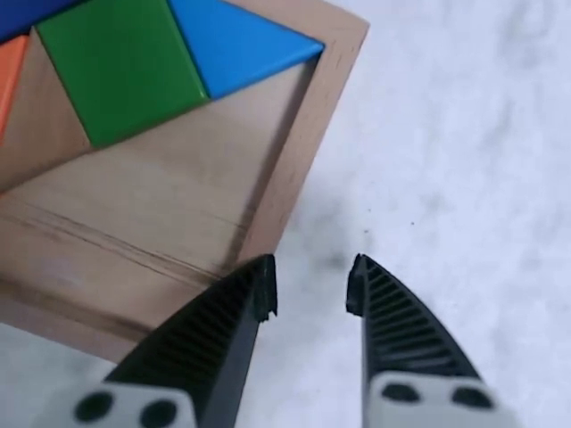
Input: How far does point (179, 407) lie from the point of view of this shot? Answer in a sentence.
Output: The camera is separated from point (179, 407) by 8 cm.
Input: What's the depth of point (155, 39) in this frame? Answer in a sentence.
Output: Judging by eye, point (155, 39) is 13 cm from the camera.
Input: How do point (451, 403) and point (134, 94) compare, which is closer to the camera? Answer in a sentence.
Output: Of the two, point (451, 403) and point (134, 94), the one nearest the camera is point (451, 403).
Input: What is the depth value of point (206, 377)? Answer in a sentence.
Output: Point (206, 377) lies at roughly 9 cm from the camera.
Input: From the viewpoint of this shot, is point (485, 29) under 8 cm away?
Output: no
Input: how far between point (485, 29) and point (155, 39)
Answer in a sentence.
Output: The Euclidean distance from point (485, 29) to point (155, 39) measures 11 cm.
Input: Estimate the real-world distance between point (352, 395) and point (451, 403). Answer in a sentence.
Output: The real-world distance between point (352, 395) and point (451, 403) is approximately 9 cm.
